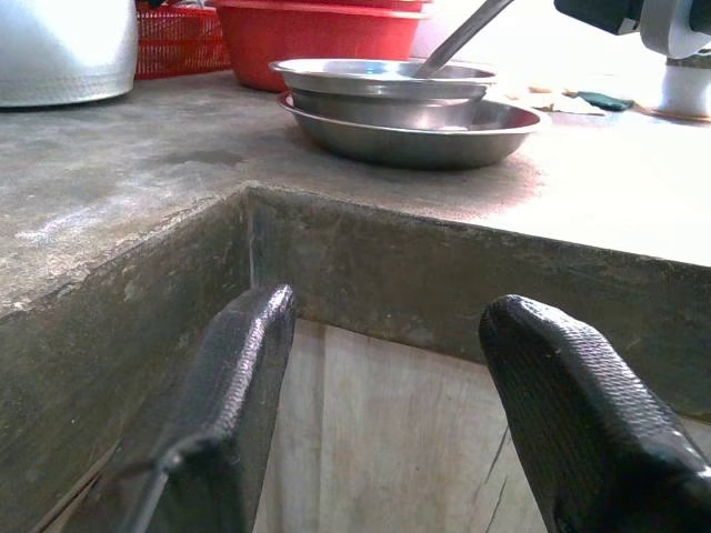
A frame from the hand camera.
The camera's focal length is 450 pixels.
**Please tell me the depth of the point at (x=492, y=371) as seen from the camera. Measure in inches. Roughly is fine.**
4 inches

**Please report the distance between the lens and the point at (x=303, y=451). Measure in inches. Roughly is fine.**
14 inches

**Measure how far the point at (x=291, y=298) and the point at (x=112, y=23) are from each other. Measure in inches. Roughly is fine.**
16 inches

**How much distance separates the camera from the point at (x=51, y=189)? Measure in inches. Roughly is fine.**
8 inches

